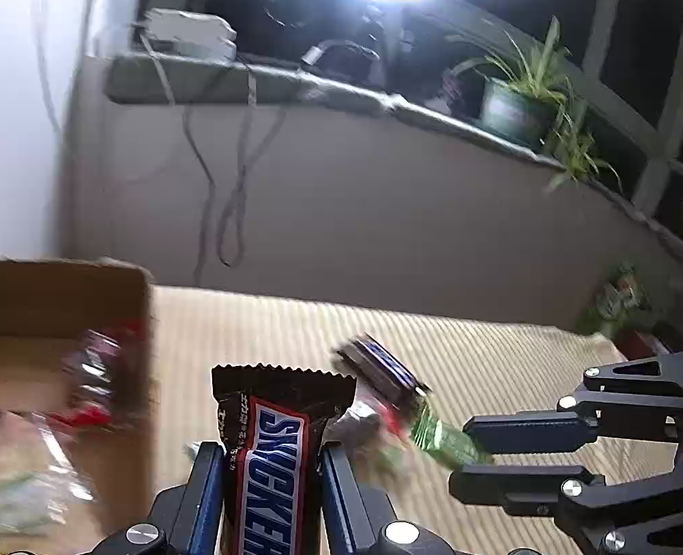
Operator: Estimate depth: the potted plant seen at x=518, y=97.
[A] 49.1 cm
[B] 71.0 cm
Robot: B
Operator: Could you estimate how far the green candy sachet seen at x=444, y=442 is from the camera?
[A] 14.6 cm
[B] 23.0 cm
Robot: A
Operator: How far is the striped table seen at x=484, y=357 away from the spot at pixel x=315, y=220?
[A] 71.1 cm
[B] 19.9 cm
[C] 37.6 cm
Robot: C
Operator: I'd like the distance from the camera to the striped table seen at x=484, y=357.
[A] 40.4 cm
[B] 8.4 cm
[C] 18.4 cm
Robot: A
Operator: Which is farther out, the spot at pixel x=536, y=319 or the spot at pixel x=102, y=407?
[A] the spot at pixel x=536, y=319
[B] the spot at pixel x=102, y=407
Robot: A
